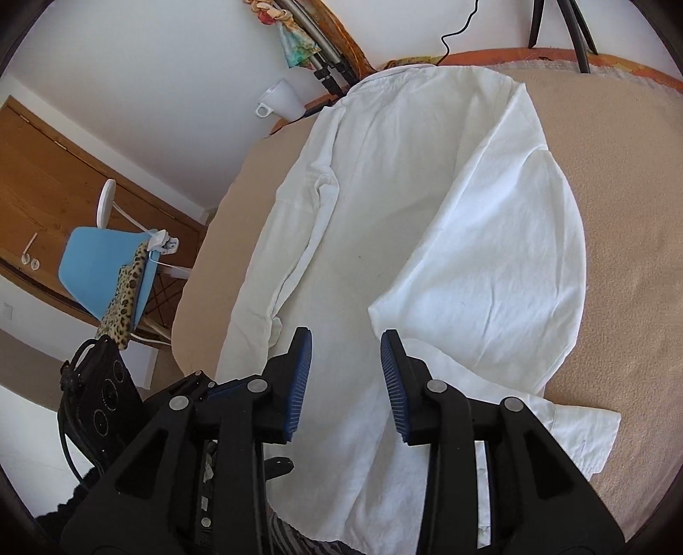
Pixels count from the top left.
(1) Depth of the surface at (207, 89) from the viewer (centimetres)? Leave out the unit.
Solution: 55.1
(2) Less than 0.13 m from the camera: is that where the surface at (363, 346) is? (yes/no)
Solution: No.
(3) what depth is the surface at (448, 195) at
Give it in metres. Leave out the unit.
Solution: 0.174
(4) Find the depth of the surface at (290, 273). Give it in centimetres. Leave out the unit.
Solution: 26.5
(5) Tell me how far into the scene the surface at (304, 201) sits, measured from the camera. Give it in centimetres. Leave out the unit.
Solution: 32.0
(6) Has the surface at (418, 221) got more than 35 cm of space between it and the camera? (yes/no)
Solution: No.
